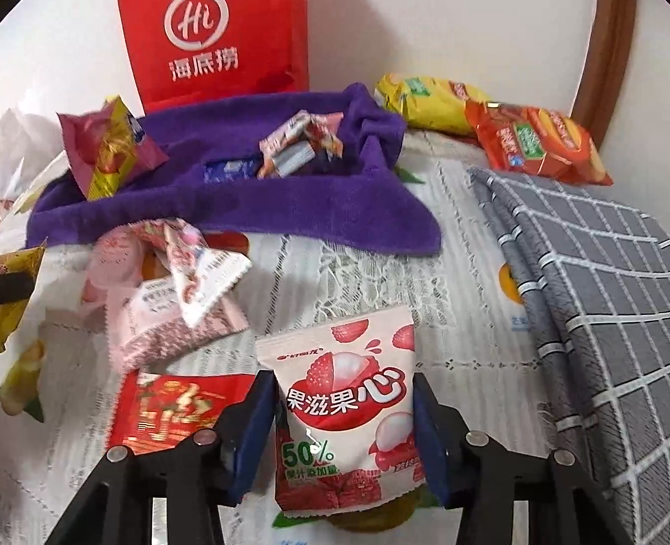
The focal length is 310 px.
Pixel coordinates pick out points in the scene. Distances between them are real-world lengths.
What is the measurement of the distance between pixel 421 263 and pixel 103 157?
0.270 m

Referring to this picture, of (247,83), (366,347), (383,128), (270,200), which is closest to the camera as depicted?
(366,347)

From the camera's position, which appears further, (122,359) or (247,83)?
(247,83)

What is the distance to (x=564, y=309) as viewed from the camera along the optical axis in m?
0.129

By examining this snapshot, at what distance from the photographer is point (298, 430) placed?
0.312 feet

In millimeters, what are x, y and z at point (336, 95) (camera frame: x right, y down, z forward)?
(1, -207, 315)

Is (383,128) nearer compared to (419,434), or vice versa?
(419,434)

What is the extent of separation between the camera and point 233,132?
312mm

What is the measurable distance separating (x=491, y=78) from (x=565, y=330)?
44.4cm

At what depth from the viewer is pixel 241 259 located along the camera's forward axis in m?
0.122

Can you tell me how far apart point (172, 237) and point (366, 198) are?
0.113m

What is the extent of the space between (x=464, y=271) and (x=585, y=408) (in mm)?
112

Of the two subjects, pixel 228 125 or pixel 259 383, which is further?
pixel 228 125

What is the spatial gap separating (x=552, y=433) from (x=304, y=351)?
13.3 cm

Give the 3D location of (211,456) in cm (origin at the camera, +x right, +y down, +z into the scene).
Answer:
(-3.2, 4.6, 6.4)

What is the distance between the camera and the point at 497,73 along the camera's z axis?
1.198 ft

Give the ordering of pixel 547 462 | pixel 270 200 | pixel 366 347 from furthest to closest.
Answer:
1. pixel 270 200
2. pixel 366 347
3. pixel 547 462

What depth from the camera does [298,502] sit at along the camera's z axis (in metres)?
0.085

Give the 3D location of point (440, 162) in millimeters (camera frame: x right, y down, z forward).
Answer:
(104, -112, 281)

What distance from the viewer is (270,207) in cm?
18.8

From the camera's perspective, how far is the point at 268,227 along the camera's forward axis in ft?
0.638

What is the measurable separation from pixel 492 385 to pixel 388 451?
7.5cm

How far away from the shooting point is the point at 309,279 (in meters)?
0.176
